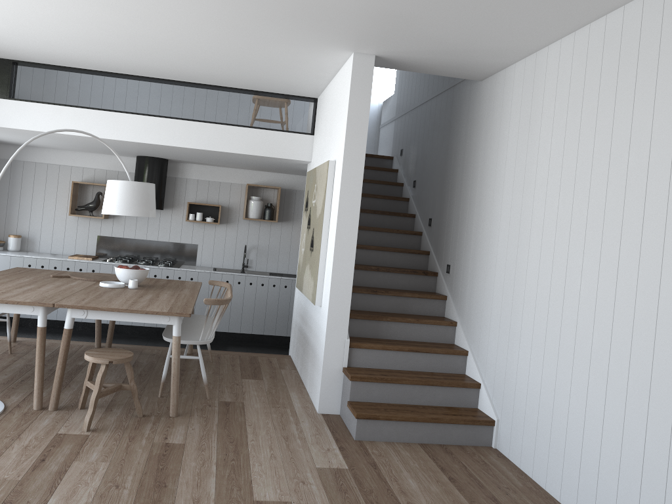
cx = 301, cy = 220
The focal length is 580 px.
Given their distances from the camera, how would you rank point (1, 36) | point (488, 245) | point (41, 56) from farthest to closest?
point (41, 56) > point (1, 36) > point (488, 245)

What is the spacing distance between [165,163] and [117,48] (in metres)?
2.67

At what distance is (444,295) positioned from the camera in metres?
5.27

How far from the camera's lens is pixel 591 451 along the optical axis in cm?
313

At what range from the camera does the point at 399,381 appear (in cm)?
435

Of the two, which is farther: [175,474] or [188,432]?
[188,432]

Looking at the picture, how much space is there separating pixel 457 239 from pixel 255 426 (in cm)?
241

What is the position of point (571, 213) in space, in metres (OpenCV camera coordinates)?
(1.64, -0.04, 3.52)

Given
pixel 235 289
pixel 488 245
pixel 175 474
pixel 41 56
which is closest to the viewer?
pixel 175 474

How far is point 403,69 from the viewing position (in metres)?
4.89

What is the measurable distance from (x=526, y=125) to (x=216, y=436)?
3061 mm

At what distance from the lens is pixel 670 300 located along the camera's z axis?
8.82 feet

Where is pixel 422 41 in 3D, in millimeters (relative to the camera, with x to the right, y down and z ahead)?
(854, -1284, 4153)

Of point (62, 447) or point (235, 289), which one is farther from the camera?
point (235, 289)

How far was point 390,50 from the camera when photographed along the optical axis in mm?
4434

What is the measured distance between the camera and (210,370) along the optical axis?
216 inches

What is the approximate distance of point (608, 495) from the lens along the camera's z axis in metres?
2.97

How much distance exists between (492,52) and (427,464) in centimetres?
290

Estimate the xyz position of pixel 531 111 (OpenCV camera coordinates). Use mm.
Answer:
(1627, -781, 4131)

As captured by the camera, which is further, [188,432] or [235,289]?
[235,289]

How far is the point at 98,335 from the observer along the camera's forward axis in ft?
19.5

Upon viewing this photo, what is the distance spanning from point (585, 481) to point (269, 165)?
4.98 meters

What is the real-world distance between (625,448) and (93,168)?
689cm
